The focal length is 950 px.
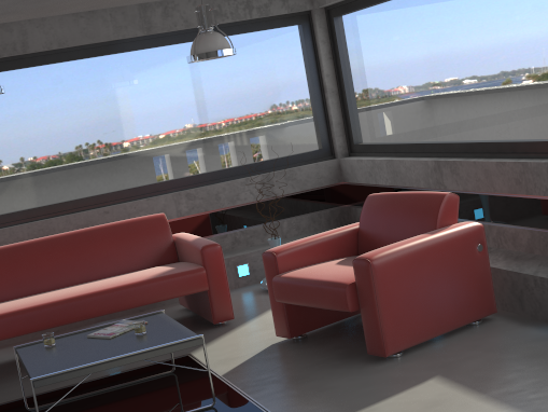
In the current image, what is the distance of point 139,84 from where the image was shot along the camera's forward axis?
896cm

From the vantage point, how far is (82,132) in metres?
8.80

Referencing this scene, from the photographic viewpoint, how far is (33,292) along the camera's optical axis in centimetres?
768

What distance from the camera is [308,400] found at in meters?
5.46

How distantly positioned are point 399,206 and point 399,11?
89.7 inches

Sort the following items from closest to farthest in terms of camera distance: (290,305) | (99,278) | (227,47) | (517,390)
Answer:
(517,390)
(290,305)
(227,47)
(99,278)

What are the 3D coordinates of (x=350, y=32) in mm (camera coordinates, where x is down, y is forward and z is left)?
(-1661, 9189, -732)

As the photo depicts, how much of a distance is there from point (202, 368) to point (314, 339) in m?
0.82

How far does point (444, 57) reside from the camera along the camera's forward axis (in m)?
7.75

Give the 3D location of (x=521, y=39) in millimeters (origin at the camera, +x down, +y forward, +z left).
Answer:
(-1170, 6769, -1738)

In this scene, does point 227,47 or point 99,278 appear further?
point 99,278

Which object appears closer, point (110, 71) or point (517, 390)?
point (517, 390)

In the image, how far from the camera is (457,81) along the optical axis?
301 inches

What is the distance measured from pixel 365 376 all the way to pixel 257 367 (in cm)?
87

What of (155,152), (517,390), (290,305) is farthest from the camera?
(155,152)

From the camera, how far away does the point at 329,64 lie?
9.49 metres

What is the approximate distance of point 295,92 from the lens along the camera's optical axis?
31.3 feet

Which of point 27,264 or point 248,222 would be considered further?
point 248,222

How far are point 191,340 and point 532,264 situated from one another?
2.46 meters

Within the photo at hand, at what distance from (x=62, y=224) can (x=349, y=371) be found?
375 cm

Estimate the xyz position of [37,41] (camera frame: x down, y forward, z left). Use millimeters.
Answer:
(-1470, 8459, 2121)

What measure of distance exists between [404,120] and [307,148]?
135 centimetres

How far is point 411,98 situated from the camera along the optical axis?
329 inches
